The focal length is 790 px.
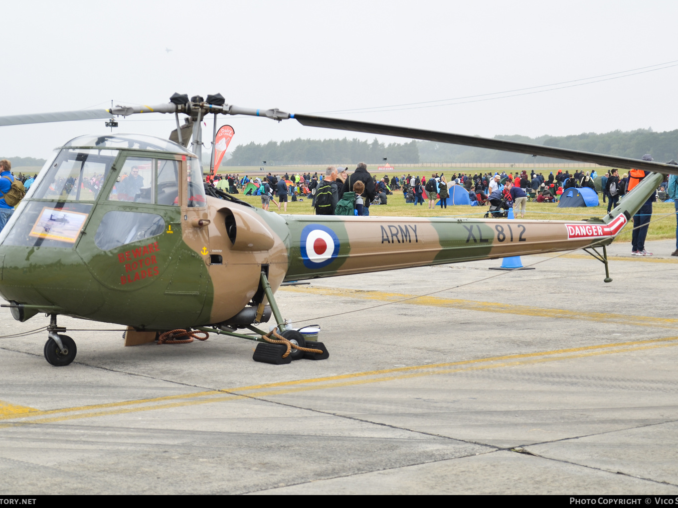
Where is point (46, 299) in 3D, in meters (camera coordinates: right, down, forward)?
(-2.63, 0.41, 7.09)

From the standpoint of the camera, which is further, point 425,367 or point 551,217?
point 551,217

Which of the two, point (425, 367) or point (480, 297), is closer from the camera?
point (425, 367)

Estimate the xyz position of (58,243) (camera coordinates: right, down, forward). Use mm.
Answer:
(-2519, -96, 7051)

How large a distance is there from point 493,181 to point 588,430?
36.0 meters

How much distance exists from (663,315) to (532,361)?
142 inches

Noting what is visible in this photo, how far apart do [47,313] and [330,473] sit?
3.90 meters

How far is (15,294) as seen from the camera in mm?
7123

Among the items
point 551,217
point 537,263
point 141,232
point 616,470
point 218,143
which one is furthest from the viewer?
point 551,217

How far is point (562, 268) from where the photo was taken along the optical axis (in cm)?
1628

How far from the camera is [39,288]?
7.02 meters

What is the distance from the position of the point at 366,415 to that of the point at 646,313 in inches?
249

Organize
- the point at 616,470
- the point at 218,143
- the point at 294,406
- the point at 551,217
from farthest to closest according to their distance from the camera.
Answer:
the point at 551,217
the point at 218,143
the point at 294,406
the point at 616,470

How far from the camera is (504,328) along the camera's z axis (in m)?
9.81

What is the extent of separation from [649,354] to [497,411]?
2918 millimetres

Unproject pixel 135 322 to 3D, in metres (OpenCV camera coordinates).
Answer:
(-1.94, 0.66, 7.49)

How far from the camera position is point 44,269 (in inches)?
275

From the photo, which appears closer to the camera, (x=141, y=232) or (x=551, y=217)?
(x=141, y=232)

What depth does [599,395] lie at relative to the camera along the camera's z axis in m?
6.45

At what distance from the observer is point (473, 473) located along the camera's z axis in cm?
447

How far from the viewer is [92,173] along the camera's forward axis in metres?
7.28

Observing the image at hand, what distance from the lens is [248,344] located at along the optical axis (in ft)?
29.4

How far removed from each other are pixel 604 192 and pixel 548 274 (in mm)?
17139
